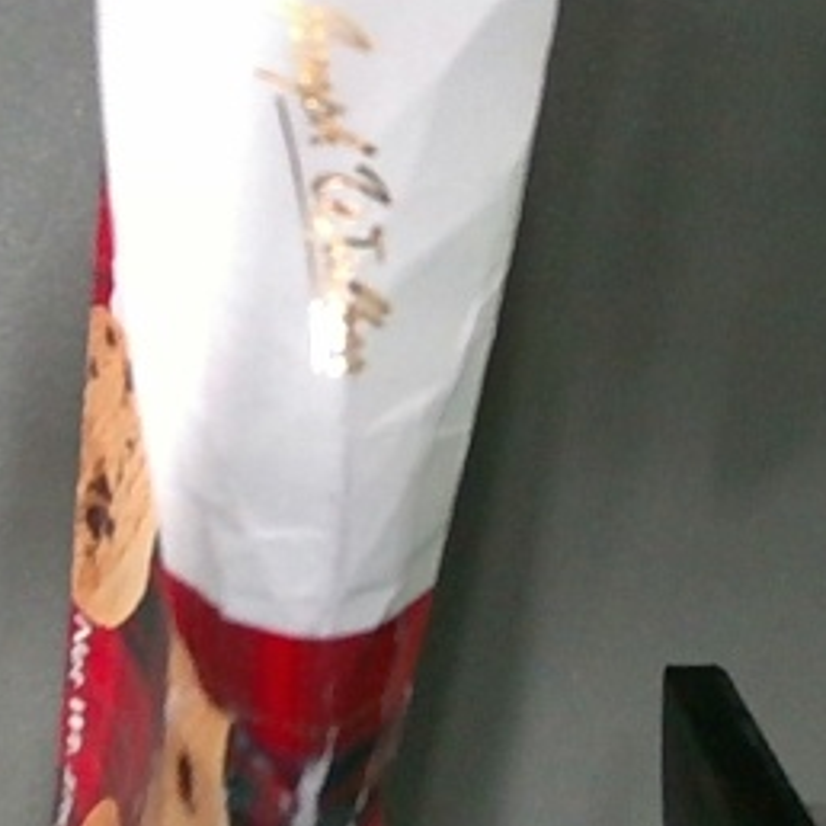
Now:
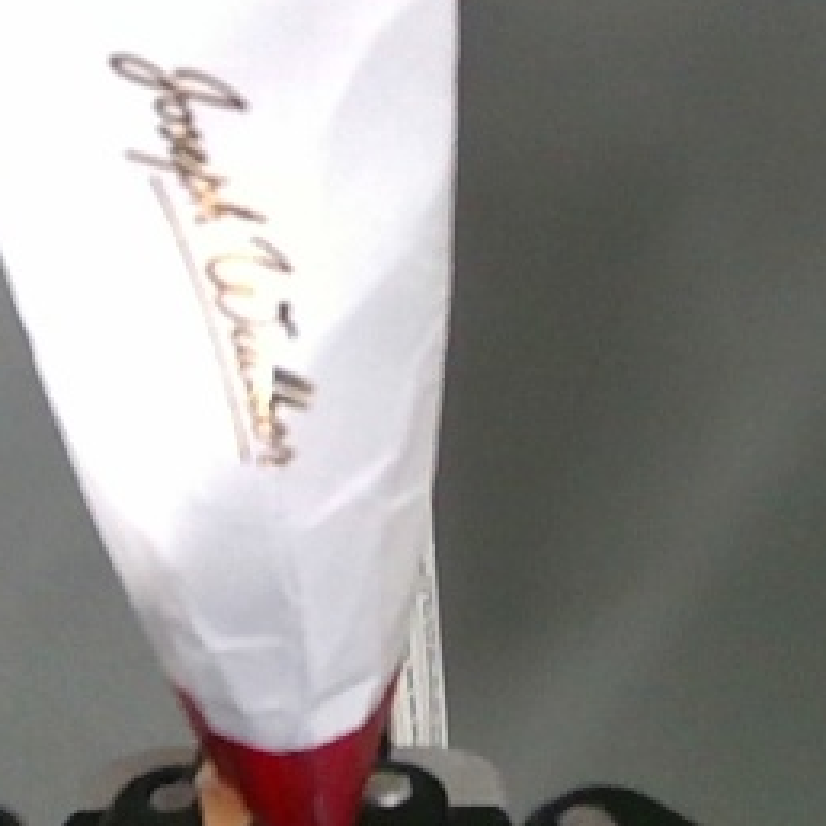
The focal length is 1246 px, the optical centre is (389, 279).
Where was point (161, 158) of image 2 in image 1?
moved
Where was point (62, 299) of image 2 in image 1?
moved
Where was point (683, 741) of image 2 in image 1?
out of view
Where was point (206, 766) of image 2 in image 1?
on the gripper
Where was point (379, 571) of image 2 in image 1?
moved
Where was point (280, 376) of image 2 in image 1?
moved
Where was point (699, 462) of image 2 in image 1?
out of view
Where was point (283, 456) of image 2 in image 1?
moved
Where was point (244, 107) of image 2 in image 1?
moved
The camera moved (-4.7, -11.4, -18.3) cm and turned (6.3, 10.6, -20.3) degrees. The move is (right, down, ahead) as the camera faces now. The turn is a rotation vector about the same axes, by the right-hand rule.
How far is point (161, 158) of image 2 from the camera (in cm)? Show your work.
Same point in image 1: it moved, so can't triangulate
Depth by eye ~ 8.6 cm
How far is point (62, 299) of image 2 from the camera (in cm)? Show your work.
Same point in image 1: it moved, so can't triangulate
Depth by eye ~ 9.0 cm
